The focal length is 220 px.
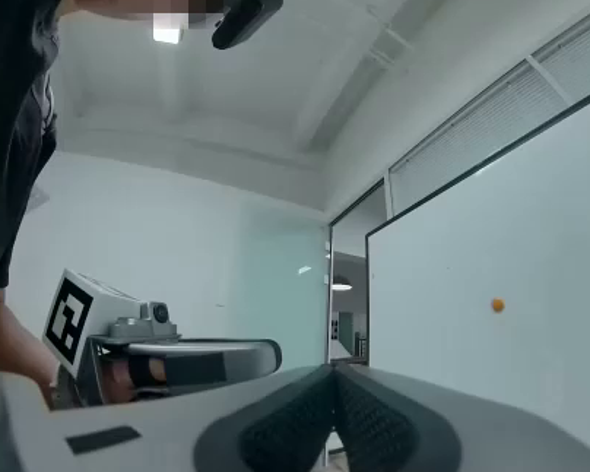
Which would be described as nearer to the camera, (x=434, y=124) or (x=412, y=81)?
(x=434, y=124)

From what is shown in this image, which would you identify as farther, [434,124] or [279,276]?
[279,276]

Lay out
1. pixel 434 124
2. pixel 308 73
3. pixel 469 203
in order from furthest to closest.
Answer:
pixel 308 73 > pixel 434 124 > pixel 469 203

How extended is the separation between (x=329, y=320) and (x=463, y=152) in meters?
1.73

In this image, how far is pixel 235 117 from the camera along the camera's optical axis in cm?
254.3

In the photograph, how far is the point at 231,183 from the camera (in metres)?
2.34

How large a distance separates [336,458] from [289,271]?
1.97 meters

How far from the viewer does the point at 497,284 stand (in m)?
0.39

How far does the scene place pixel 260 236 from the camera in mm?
2035

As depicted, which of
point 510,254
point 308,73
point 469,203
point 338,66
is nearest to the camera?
point 510,254

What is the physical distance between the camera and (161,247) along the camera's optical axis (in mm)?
1783

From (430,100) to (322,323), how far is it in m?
2.00

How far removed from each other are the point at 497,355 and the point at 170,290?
6.682 feet

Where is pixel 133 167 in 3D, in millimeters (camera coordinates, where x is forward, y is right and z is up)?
(1900, -1545, 662)

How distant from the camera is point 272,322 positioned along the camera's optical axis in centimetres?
184.9

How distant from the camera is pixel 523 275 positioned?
0.33m

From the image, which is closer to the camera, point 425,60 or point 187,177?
point 425,60

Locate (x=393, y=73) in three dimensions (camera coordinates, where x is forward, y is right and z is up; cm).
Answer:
(159.6, 80.4, 145.4)

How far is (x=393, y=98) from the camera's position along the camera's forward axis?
1.54m

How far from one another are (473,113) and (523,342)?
1.13 metres

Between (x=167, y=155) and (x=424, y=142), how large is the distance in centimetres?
238.7

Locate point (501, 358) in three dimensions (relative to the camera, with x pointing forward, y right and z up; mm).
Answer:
(324, 465, -279)

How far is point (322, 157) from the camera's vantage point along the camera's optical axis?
9.150 ft
